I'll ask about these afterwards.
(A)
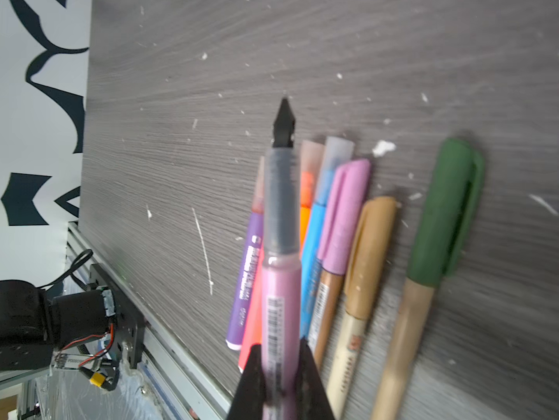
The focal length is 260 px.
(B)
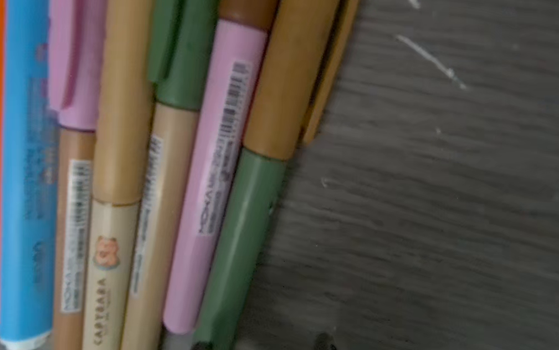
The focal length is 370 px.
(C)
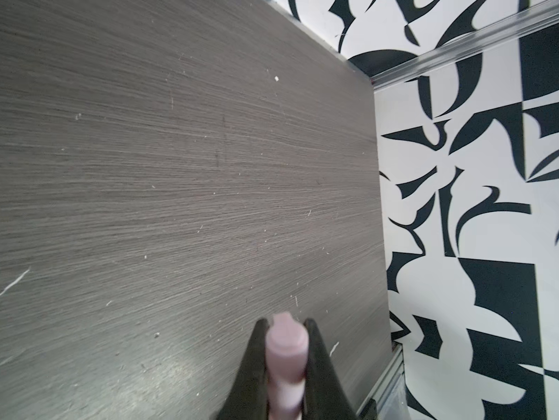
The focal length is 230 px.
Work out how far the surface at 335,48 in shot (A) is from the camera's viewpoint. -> 15.4 centimeters
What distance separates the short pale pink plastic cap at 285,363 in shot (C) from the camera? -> 6.9 centimeters
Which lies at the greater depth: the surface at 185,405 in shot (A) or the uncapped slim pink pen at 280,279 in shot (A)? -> the surface at 185,405 in shot (A)
